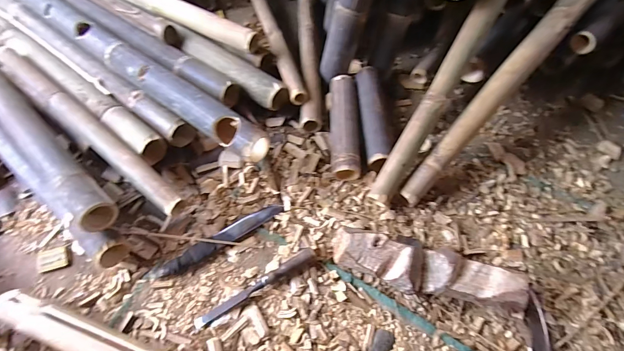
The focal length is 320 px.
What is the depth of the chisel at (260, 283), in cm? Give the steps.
Opposite edges: (196, 330), (315, 252)
Actual span ≈ 26.0 cm
Span in the image = √((315 - 196)² + (330 - 252)²) = 142 px
Distance = focal length · actual span / span in the image = 320 · 26.0 / 142 = 58.6 cm
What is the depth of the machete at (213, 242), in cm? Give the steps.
Opposite edges: (153, 279), (281, 205)
Actual span ≈ 29.6 cm
Span in the image = √((281 - 153)² + (279 - 205)²) = 148 px
Distance = focal length · actual span / span in the image = 320 · 29.6 / 148 = 64.0 cm
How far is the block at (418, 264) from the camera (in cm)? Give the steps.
Opposite edges: (332, 246), (528, 298)
Actual span ≈ 37.4 cm
Span in the image = √((528 - 332)² + (298 - 246)²) = 203 px
Distance = focal length · actual span / span in the image = 320 · 37.4 / 203 = 59.0 cm
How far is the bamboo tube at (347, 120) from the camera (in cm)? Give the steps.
Opposite edges: (341, 75), (347, 179)
Actual span ≈ 23.9 cm
Span in the image = √((347 - 341)² + (179 - 75)²) = 104 px
Distance = focal length · actual span / span in the image = 320 · 23.9 / 104 = 73.5 cm
